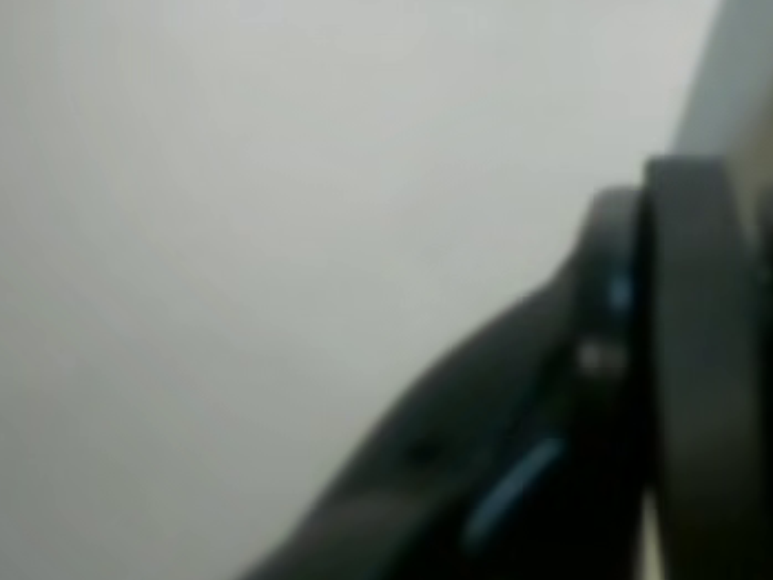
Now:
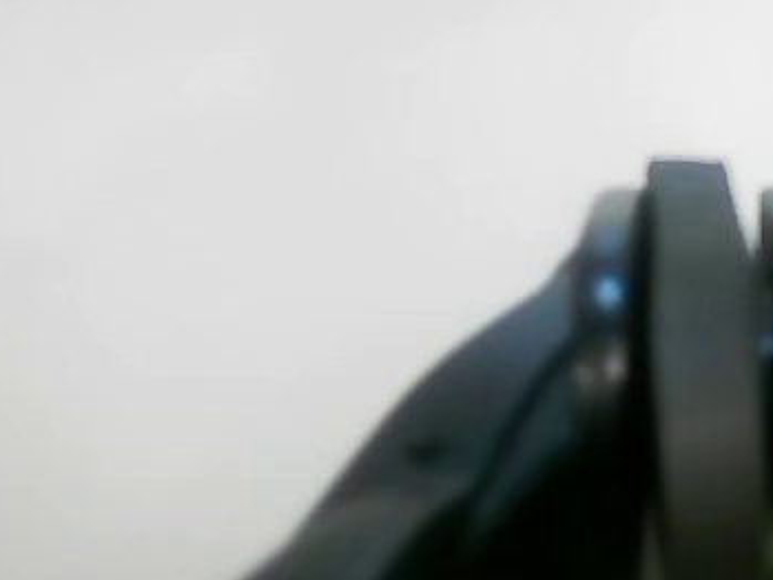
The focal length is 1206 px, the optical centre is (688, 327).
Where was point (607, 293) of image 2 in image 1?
on the gripper
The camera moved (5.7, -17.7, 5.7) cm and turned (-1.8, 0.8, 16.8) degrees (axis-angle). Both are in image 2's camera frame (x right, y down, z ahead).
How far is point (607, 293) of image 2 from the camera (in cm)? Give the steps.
Match in image 1: it moves with the camera, so can't triangulate
Depth by eye ≈ 9.8 cm
